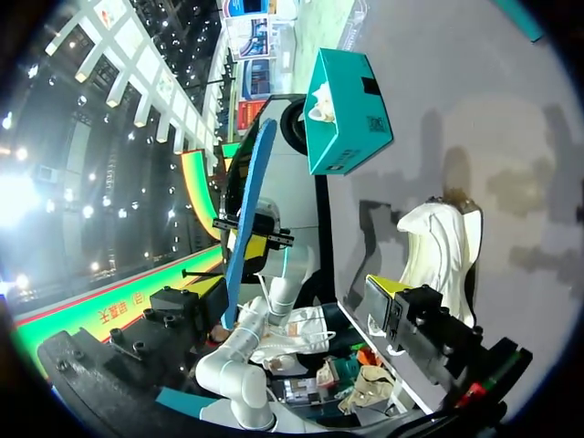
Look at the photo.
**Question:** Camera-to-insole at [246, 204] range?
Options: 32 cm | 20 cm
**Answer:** 20 cm

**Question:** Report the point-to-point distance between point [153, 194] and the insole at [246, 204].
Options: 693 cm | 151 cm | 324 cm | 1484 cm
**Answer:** 693 cm

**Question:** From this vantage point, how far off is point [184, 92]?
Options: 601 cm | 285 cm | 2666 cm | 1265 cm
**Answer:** 601 cm

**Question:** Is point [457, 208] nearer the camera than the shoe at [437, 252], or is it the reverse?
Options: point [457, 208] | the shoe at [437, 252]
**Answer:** the shoe at [437, 252]

